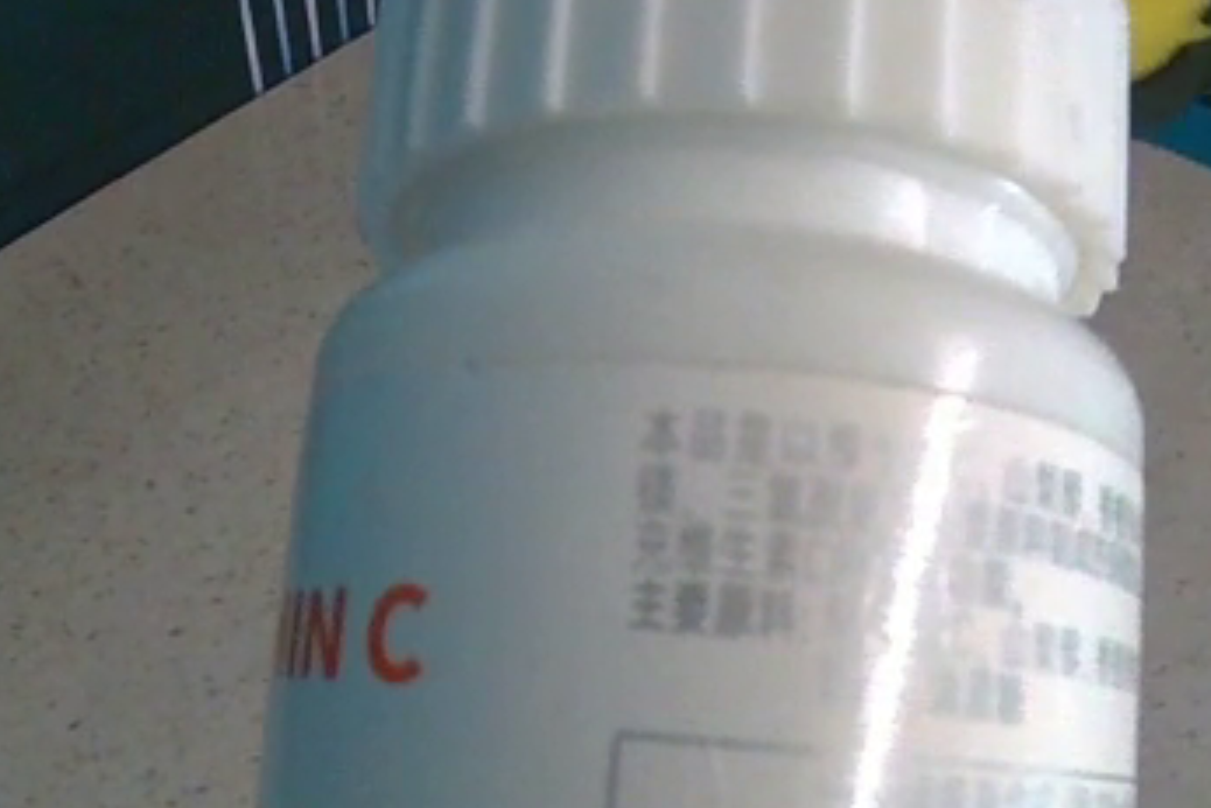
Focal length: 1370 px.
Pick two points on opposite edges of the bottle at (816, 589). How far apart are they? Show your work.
Real size ≈ 3.8 cm
Edge pixels: (289, 566), (1139, 604)
Size in pixels = sqrt((1139 - 289)^2 + (604 - 566)^2) = 851 px
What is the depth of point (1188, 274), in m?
0.557
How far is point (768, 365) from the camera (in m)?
0.052
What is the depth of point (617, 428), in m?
0.052
